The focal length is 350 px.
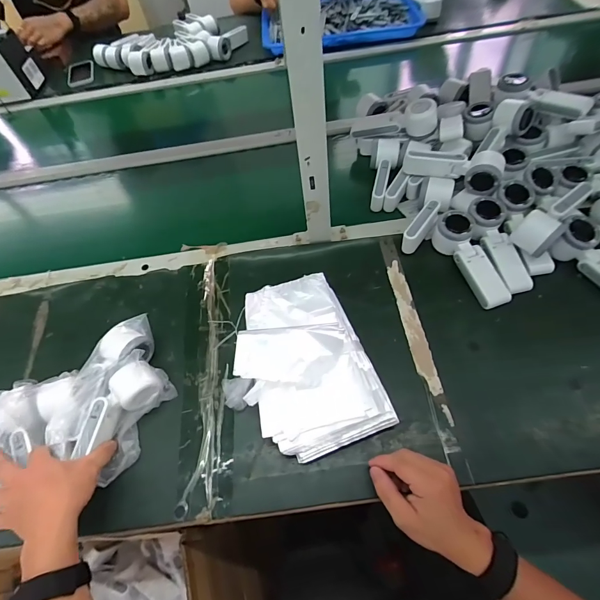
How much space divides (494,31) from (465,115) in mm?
570

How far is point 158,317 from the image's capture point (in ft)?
1.954

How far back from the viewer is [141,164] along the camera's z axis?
2.870 feet

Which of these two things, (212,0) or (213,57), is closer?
(213,57)

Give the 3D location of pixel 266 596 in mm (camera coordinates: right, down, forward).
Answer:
(-63, 560, 670)

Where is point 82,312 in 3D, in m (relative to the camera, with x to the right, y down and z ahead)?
(-0.376, 0.022, 0.614)

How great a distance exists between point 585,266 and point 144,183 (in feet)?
4.729

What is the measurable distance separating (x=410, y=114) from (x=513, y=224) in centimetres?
29.0

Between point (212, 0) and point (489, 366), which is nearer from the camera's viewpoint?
point (489, 366)

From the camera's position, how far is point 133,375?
1.583 feet

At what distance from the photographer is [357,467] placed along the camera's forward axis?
45.4 centimetres

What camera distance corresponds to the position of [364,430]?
0.449 m

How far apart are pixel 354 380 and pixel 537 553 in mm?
1032

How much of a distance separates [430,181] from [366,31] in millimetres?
687

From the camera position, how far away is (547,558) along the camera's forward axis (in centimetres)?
101.5

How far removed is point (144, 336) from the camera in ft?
1.726

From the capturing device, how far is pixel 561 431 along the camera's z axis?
446 mm

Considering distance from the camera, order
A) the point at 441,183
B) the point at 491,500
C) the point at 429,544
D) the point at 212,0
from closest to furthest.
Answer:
the point at 429,544 < the point at 441,183 < the point at 491,500 < the point at 212,0

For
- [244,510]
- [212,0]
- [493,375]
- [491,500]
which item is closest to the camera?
[244,510]

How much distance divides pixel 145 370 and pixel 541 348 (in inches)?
27.19

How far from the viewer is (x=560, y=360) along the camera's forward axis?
2.099 ft

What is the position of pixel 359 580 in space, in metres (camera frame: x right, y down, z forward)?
(0.086, 0.407, 0.514)

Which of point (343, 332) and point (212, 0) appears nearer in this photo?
point (343, 332)
